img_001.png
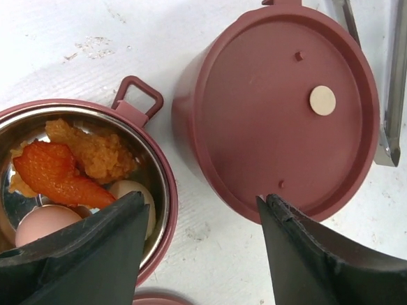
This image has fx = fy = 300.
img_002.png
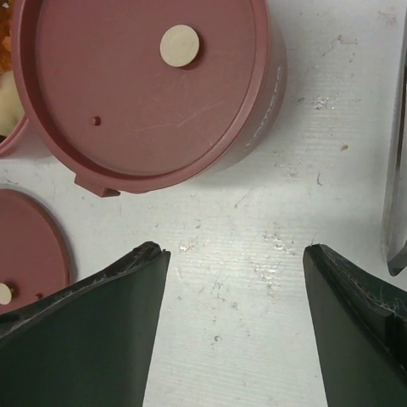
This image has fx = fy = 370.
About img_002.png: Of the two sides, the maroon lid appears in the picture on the left.
